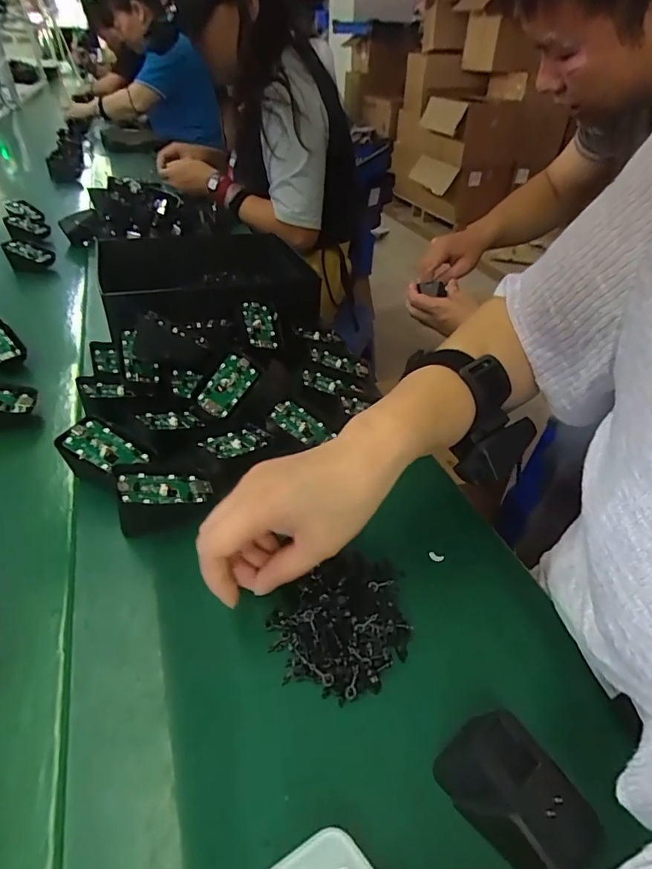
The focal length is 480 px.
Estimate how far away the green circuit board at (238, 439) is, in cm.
40.0
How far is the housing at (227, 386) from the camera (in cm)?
44.9
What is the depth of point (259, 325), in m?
0.499
